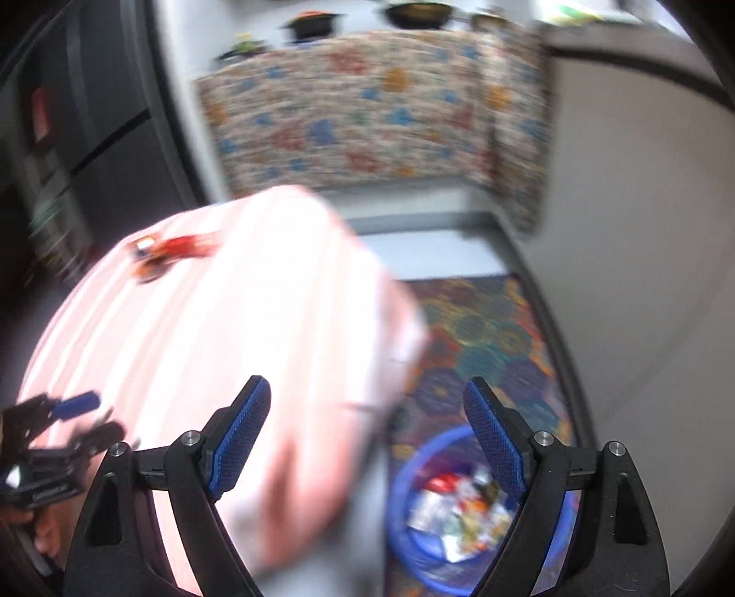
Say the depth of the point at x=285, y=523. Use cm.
12.3 centimeters
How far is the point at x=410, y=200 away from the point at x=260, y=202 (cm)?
72.6 centimeters
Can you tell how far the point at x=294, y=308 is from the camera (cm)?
24.1 centimeters
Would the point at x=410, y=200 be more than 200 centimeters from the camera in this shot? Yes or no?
no
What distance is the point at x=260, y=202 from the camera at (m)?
0.424 meters
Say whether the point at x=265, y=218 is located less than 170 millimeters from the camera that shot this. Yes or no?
no
